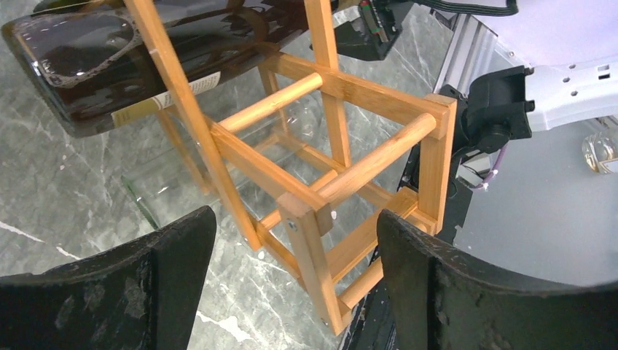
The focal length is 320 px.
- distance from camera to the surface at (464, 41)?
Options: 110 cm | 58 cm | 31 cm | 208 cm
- 58 cm
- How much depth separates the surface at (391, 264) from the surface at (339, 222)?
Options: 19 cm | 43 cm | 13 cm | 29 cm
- 29 cm
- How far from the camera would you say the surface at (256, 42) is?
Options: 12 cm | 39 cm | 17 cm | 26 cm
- 26 cm
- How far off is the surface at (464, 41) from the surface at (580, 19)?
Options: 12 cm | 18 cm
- 18 cm
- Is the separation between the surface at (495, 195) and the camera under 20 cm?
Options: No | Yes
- No
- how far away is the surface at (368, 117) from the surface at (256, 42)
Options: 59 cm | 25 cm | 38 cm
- 25 cm
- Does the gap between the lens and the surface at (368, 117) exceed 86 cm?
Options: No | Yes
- No
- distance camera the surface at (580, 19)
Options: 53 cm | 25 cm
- 53 cm
